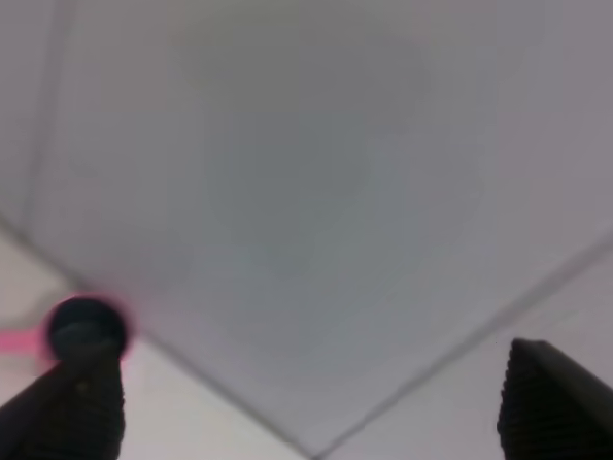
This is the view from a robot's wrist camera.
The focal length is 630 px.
Operator: I need the depth offset of the spot at [154, 331] relative to the spot at [434, 245], please. (Unit: mm)
Robot: about 207 millimeters
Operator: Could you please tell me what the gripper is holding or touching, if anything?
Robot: The gripper doesn't appear to be holding anything between its fingers, though the blur makes it hard to tell whether it's touching anything.
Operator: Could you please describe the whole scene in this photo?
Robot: The photo is a blurry, tilted view of a plain, pale grey surface with seams or edges running diagonally across it. At the lower left there is a pink object with a dark, round center. Dark, out-of-focus shapes, which may be the gripper's fingers, poke in at the bottom left and bottom right.
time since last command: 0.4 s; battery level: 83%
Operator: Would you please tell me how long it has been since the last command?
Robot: It has been 0.4 seconds since the last command.
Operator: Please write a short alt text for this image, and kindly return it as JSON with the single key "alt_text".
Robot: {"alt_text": "Blurry, tilted wrist-camera view of a pale grey surface, with a pink object with a dark round center at lower left and dark shapes in the bottom corners."}
Operator: Identify the one closer to the camera: the spot at [230, 391] or the spot at [106, 197].
Robot: the spot at [106, 197]
Operator: How far into the scene is the point at [83, 326], counting from the camera (mm)?
Robot: about 620 millimeters
